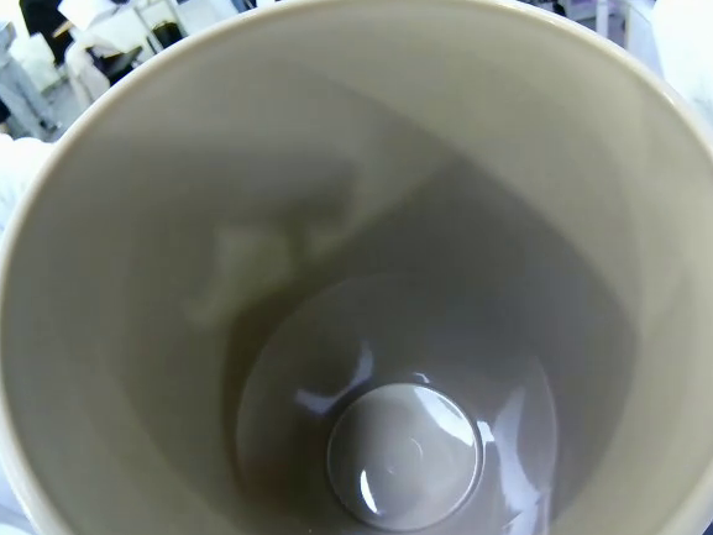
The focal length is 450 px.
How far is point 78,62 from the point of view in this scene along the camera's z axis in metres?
2.756

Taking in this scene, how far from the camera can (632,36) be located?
5.052ft

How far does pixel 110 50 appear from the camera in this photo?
10.003 feet

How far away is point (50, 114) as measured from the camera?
3978 millimetres

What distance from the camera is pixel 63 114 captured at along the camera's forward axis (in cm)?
387.7

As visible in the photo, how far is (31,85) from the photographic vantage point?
3686 millimetres
